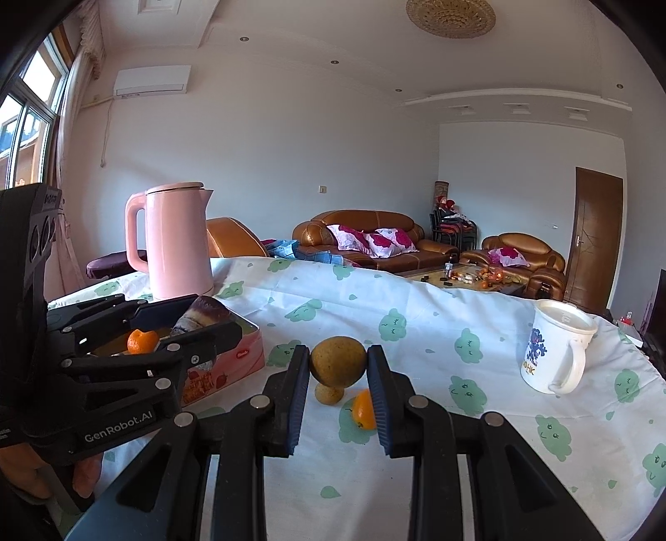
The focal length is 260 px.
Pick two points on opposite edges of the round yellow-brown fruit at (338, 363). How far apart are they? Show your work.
Actual size ≈ 2.5 cm
Opposite edges: (337, 388), (340, 335)
Size in pixels = √((340 − 337)² + (388 − 335)²) = 53 px
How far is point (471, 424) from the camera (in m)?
0.066
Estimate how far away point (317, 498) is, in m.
0.131
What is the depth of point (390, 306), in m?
0.406
